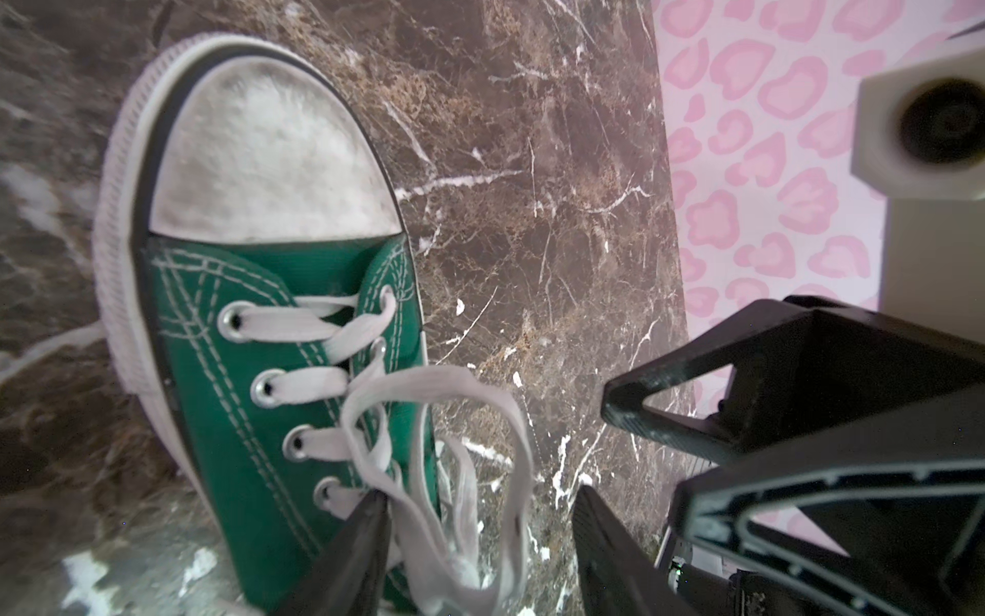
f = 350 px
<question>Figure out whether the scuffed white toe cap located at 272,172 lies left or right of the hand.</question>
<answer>left</answer>
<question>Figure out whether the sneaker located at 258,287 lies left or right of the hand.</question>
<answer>left</answer>
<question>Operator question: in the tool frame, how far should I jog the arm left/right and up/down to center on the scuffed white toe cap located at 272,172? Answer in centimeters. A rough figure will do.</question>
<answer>left 5; up 8</answer>
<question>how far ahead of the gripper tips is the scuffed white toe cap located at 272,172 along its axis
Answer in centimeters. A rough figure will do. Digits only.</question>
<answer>4</answer>
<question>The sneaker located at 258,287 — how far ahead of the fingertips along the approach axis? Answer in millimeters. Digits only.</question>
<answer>20</answer>
